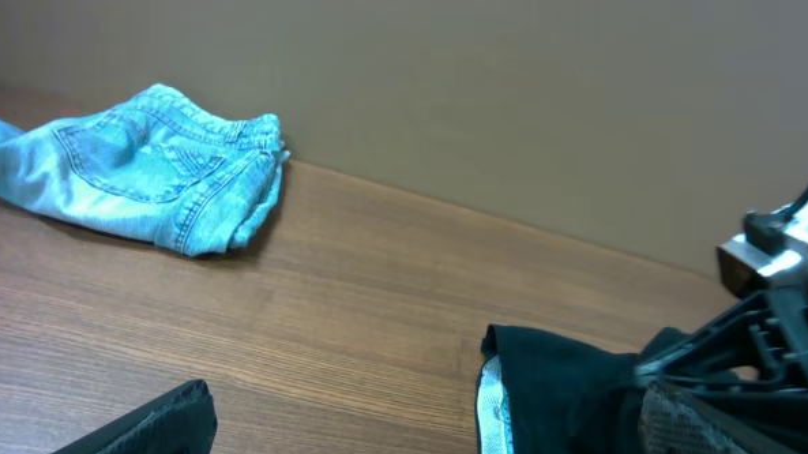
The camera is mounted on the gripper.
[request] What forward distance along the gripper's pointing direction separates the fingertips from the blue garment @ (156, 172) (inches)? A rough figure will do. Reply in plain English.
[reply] Moving straight along its axis, the tool tip reaches the level of the blue garment @ (156, 172) after 13 in.
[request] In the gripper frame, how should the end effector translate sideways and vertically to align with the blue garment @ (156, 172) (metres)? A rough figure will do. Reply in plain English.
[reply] The in-plane displacement from the gripper axis to the blue garment @ (156, 172) amounts to 0.26 m to the left and 0.05 m down.
